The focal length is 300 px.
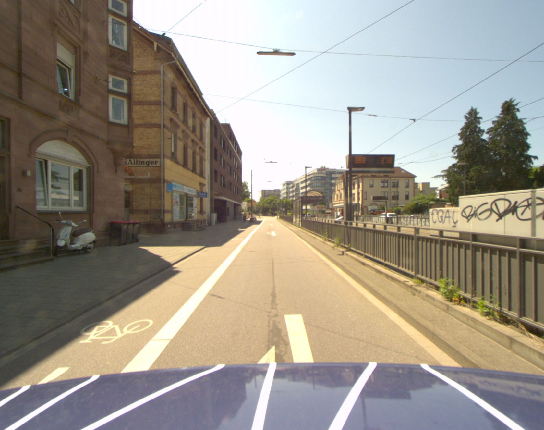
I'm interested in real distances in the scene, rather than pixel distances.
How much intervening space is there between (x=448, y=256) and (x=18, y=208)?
10628 millimetres

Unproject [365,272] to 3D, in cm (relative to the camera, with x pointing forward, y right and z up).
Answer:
(706, 223, -137)

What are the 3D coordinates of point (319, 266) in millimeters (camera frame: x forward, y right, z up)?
(8628, 1391, -1522)

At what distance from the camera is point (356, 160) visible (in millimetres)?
10181

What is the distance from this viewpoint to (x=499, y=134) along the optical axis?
131 ft

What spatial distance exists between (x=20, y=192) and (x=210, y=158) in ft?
93.3

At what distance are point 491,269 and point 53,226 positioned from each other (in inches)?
467

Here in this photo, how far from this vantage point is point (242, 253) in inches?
473

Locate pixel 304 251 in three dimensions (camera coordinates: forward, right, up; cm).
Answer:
(1188, 129, -149)

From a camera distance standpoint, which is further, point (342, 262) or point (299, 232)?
point (299, 232)

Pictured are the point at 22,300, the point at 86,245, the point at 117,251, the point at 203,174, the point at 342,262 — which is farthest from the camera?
the point at 203,174

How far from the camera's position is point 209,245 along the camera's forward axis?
50.6ft

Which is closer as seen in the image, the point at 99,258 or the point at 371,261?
the point at 371,261

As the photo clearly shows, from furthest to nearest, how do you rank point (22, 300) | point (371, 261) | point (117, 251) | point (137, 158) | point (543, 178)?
1. point (543, 178)
2. point (137, 158)
3. point (117, 251)
4. point (371, 261)
5. point (22, 300)

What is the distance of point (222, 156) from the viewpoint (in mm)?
44490

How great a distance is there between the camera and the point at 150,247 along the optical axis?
1351 cm

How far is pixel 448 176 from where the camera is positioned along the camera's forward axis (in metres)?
42.7

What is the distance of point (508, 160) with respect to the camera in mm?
39480

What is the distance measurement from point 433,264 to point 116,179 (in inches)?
535

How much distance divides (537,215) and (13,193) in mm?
11202

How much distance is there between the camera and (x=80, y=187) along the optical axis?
38.4 ft

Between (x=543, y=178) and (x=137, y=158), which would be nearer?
(x=137, y=158)

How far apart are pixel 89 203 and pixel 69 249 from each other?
122 inches
